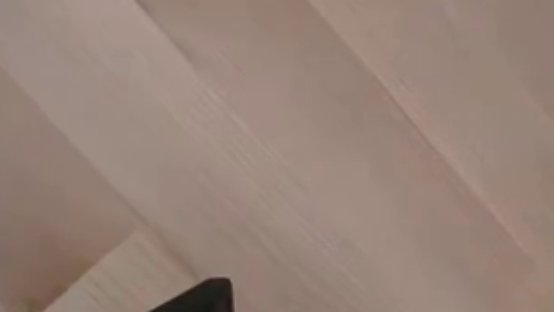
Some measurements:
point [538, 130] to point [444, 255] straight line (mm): 65
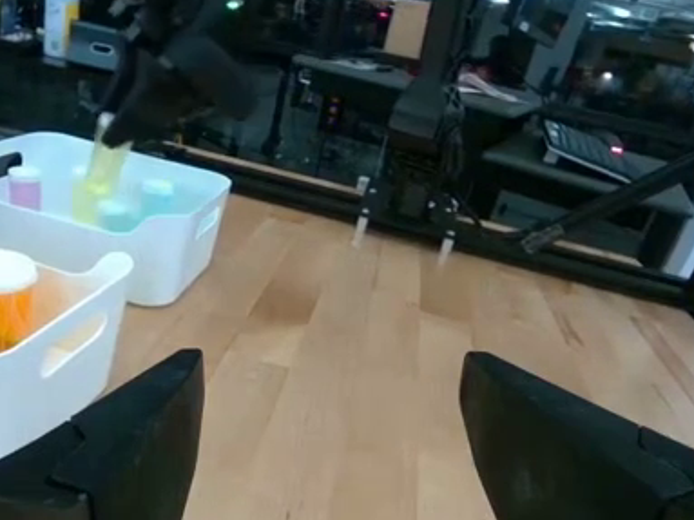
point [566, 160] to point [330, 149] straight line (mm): 1522
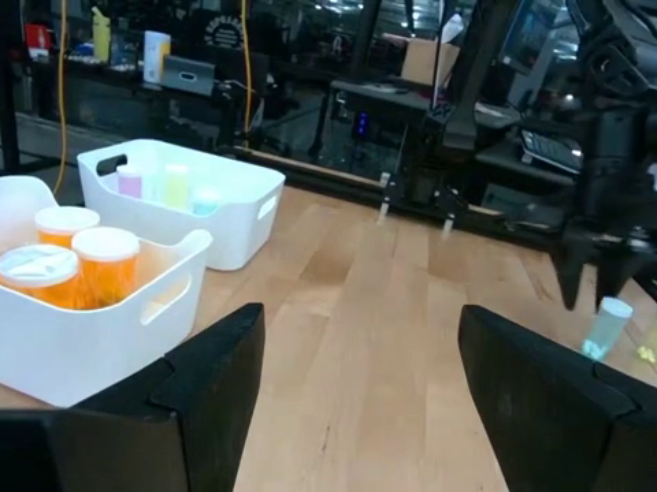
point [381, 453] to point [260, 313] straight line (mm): 231
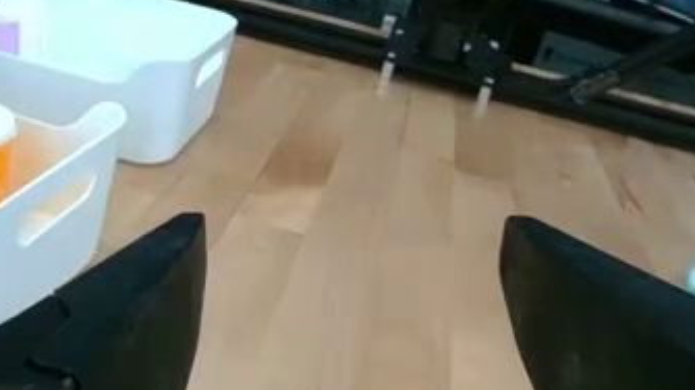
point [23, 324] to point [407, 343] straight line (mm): 313
